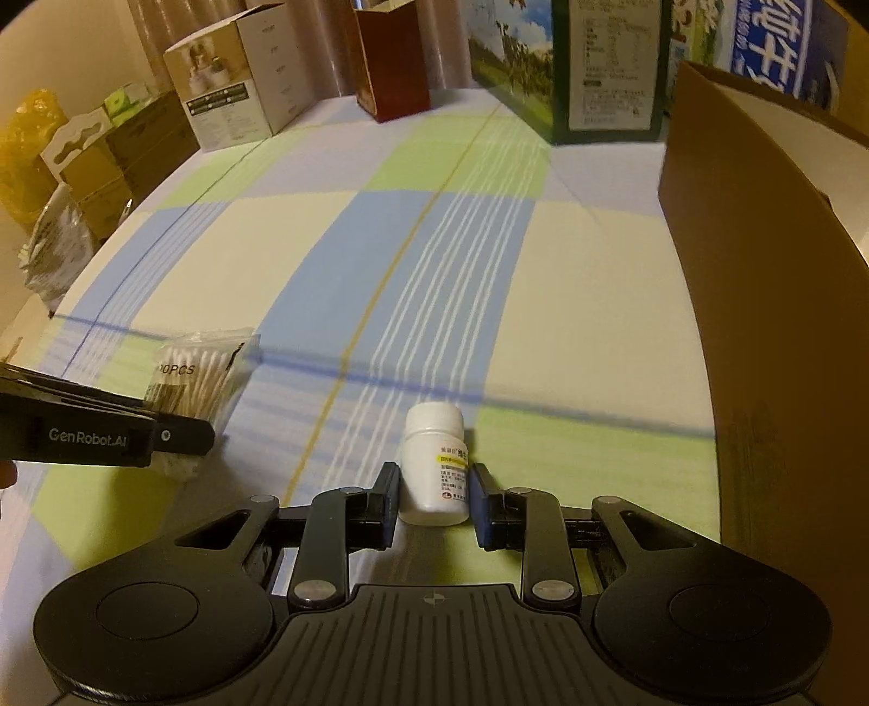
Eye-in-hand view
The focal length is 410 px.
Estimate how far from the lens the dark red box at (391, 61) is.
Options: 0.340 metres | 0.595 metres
0.340 metres

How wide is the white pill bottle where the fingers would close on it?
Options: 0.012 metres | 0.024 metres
0.024 metres

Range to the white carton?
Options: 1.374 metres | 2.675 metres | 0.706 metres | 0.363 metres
0.363 metres

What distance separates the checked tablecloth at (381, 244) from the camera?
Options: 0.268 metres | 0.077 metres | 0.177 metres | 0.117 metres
0.268 metres

